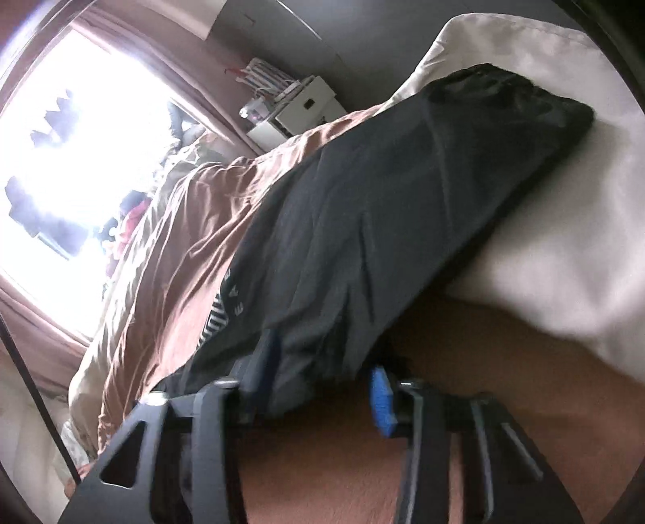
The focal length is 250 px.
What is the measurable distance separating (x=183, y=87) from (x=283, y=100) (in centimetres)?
60.1

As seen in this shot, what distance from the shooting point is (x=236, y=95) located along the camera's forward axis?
45.53 inches

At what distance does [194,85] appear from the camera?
3.313 feet

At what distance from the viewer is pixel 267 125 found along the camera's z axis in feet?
3.570

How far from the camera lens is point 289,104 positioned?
1.061 metres

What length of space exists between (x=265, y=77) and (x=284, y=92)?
18.5 cm

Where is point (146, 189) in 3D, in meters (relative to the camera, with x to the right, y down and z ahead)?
(-1.058, -0.494, 1.253)

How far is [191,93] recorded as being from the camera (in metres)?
1.034

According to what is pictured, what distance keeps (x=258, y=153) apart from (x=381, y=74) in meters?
0.806

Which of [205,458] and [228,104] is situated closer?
[205,458]

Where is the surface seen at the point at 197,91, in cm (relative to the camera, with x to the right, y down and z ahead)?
(-67.7, -100.1, 104.5)

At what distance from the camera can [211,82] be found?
105.7 centimetres

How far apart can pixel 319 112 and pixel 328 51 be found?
35.9 cm

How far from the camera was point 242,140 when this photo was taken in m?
1.265

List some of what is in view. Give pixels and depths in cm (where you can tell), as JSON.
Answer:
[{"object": "white sheet", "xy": [564, 202]}, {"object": "small white cabinet", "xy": [294, 109], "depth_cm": 108.6}]

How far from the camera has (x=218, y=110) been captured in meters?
1.138

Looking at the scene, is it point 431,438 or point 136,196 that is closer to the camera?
point 431,438
